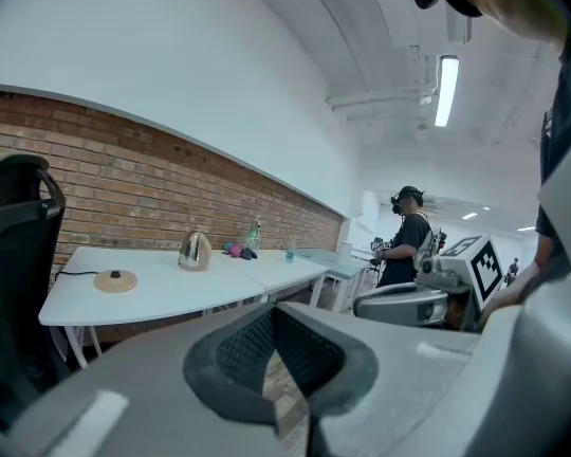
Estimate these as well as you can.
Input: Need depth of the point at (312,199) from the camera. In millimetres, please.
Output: 2048 millimetres
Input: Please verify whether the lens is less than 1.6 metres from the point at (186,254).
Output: yes
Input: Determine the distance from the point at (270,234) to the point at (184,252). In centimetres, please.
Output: 98.2 centimetres
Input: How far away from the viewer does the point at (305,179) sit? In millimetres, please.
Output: 1720 millimetres
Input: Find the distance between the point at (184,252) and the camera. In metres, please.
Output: 0.697 metres
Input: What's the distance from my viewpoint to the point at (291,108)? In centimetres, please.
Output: 134.6 centimetres
